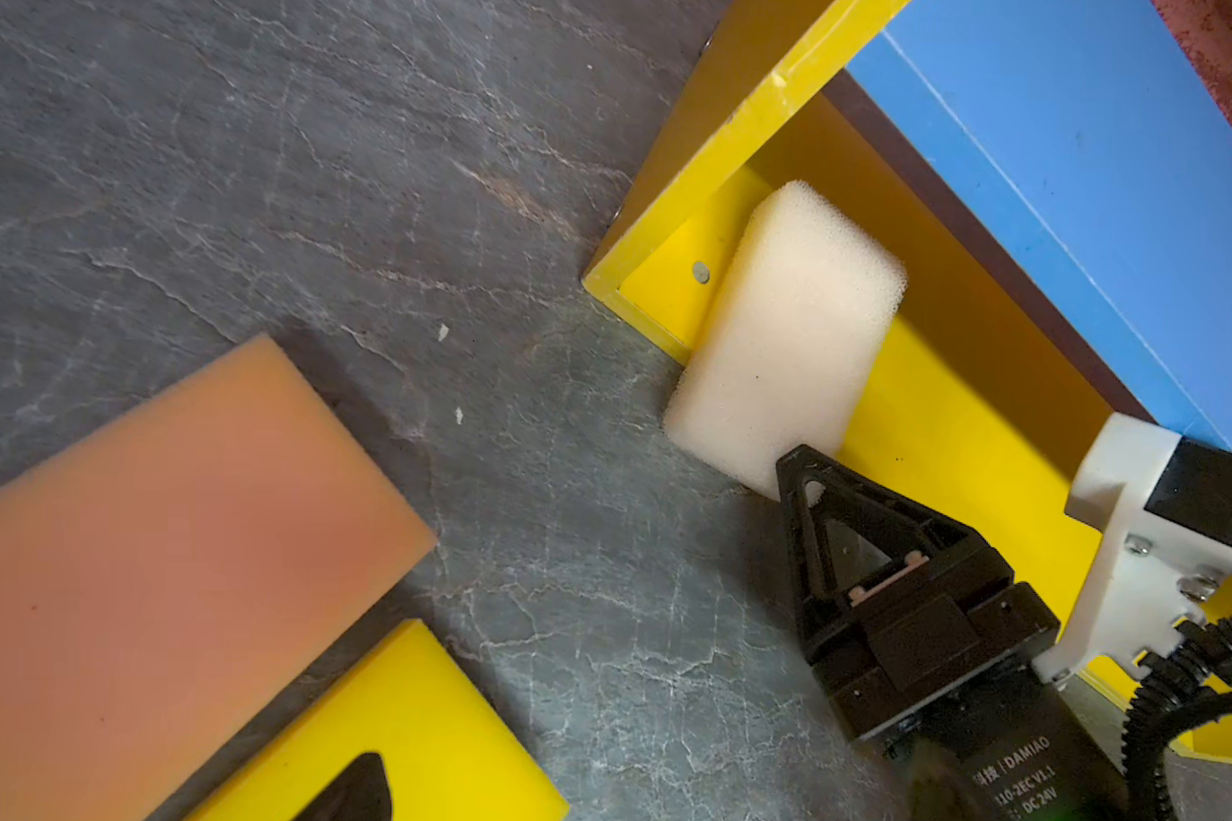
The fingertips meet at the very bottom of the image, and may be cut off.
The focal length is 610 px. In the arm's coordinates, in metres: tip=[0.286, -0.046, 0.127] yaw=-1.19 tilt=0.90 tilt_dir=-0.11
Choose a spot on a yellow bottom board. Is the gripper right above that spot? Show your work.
Yellow bottom board: at (478, 807)
Spot straight below the gripper: (472, 721)
Offset right in the image ≈ 0.004 m
Offset up in the image ≈ -0.021 m
Image right, in the arm's axes = (cos(yaw), sin(yaw)) = (cos(-1.19), sin(-1.19)) = (0.372, -0.928)
Image up, in the arm's axes = (-sin(yaw), cos(yaw)) = (0.928, 0.372)
Move = offset right × image right + offset up × image up = 0.004 × (0.372, -0.928) + (-0.021) × (0.928, 0.372) = (-0.018, -0.012) m
Goal = tip + move = (0.286, -0.046) + (-0.018, -0.012) = (0.268, -0.058) m
Distance to move = √((-0.018)² + (-0.012)²) = 0.022 m
Lined up (within 0.02 m)? 0.022 ≥ 0.02, so no
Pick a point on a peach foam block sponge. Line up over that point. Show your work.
Peach foam block sponge: at (59, 647)
Spot straight below the gripper: (472, 721)
Offset right in the image ≈ -0.091 m
Offset up in the image ≈ 0.020 m
Image right, in the arm's axes = (cos(yaw), sin(yaw)) = (cos(-1.19), sin(-1.19)) = (0.372, -0.928)
Image up, in the arm's axes = (-sin(yaw), cos(yaw)) = (0.928, 0.372)
Move = offset right × image right + offset up × image up = -0.091 × (0.372, -0.928) + 0.020 × (0.928, 0.372) = (-0.015, 0.092) m
Goal = tip + move = (0.286, -0.046) + (-0.015, 0.092) = (0.271, 0.046) m
Distance to move = √((-0.015)² + 0.092²) = 0.093 m
Lined up before the move (within 0.02 m)? 0.093 ≥ 0.02, so no
